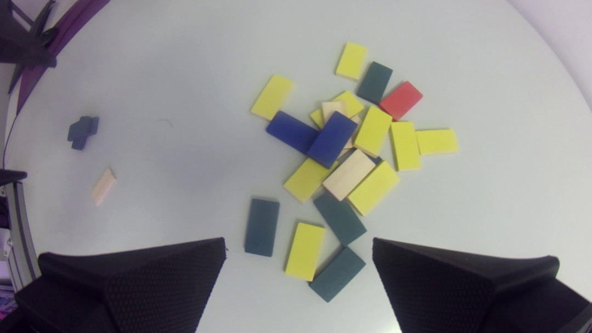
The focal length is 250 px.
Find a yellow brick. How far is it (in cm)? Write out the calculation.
Position in the image: (304, 251)
Edges: (291, 248), (318, 255)
Size in pixels = sqrt((318 - 291)^2 + (255 - 248)^2) = 28 px
Actual size: about 2.1 cm
Depth = focal length * actual size / size in pixels = 250 * 2.1 / 28 = 18.8 cm
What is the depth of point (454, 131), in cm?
19.8
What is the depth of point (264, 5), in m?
0.24
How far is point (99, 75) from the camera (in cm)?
23.9
